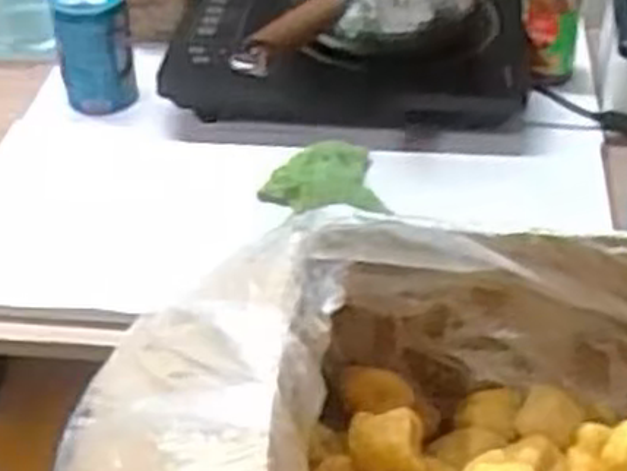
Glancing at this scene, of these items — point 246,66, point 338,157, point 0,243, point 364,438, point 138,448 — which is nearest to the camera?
point 138,448

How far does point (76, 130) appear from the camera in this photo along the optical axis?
41.56 inches

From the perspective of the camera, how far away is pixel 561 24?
1.04 meters

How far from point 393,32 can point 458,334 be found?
38.0cm

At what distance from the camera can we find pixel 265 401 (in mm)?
529

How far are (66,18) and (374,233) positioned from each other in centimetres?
49.5

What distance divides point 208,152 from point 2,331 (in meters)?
0.28

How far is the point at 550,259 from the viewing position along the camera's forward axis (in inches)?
25.46

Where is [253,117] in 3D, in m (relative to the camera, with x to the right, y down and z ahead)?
(-0.057, -0.112, 1.019)

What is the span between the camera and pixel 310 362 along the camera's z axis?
1.863 feet

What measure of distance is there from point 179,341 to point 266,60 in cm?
27.6

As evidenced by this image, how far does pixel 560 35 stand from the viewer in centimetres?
105.3

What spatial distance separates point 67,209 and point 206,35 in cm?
22.0

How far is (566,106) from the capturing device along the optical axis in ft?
3.37

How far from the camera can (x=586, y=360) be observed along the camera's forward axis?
0.71 meters

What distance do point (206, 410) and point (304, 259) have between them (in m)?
0.11

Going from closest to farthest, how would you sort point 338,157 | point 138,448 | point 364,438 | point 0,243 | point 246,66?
1. point 138,448
2. point 364,438
3. point 246,66
4. point 338,157
5. point 0,243

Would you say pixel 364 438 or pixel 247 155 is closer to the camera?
pixel 364 438

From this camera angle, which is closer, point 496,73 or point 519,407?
point 519,407

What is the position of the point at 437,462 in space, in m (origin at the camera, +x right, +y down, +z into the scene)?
(0.078, 0.143, 0.669)

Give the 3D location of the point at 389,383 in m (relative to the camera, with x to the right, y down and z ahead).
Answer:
(0.049, 0.097, 0.693)

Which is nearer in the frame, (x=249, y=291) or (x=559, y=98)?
(x=249, y=291)

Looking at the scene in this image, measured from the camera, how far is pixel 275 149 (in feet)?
3.30
